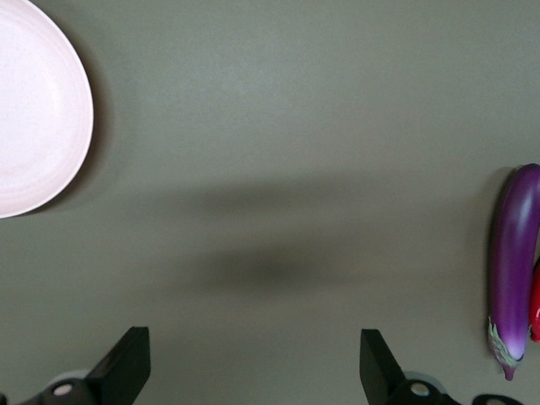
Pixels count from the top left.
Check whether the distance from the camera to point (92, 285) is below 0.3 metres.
Nope

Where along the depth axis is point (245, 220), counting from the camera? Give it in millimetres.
Approx. 360 millimetres

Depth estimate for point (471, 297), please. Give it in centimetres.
Approx. 39.8 centimetres

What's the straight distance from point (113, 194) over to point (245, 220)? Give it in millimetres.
Approx. 129 millimetres

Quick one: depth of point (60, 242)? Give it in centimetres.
Approx. 34.9 centimetres

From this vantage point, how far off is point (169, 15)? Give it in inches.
Approx. 12.5 inches

